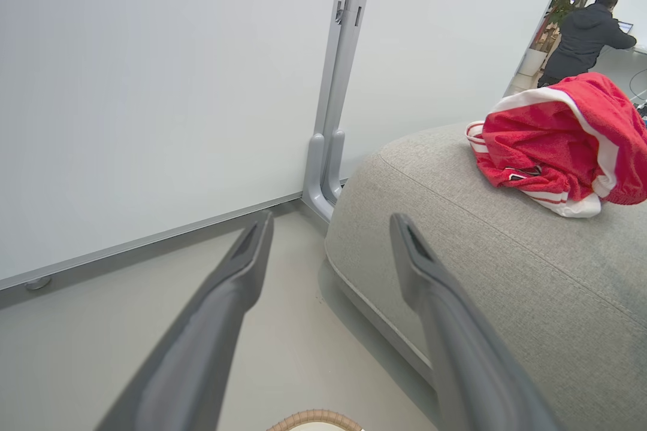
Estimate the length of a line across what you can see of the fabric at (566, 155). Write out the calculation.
Physical size ≈ 14.6 cm
Opposite edges: (545, 88), (585, 216)
Apparent size = √((585 - 545)² + (216 - 88)²) = 134 px
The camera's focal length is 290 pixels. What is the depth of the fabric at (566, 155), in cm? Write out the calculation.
Distance from the camera = focal length × physical size / apparent size = 290 × 14.6 / 134 = 31.6 cm
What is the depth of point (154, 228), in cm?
54.1
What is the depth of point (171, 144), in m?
0.48
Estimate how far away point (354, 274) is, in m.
0.47
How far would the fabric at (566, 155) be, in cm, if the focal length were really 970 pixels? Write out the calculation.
Distance from the camera = focal length × physical size / apparent size = 970 × 14.6 / 134 = 105.7 cm
